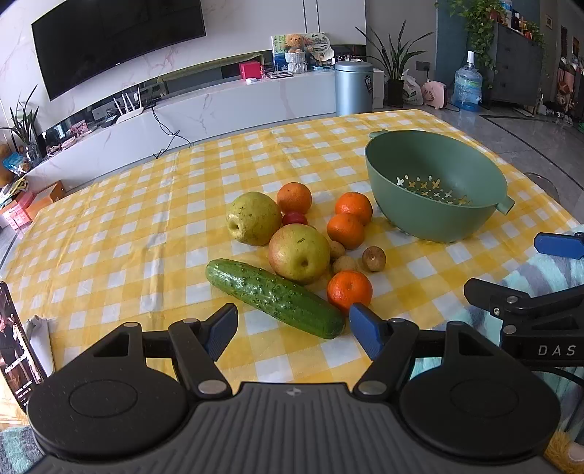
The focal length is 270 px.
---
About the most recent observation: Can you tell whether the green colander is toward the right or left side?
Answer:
right
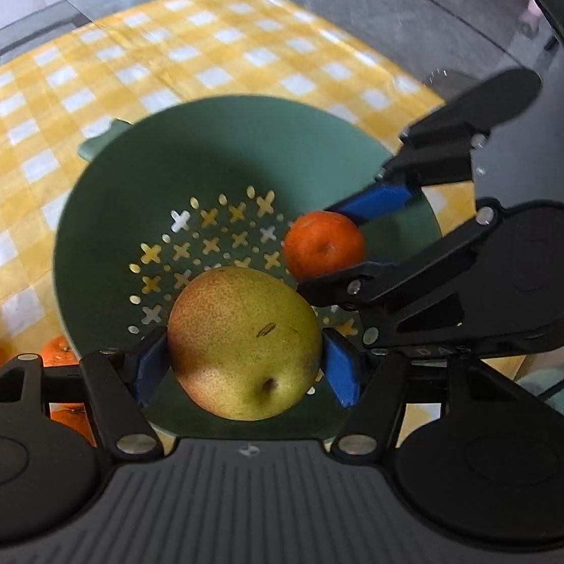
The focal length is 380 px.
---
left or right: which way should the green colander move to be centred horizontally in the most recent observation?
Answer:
right
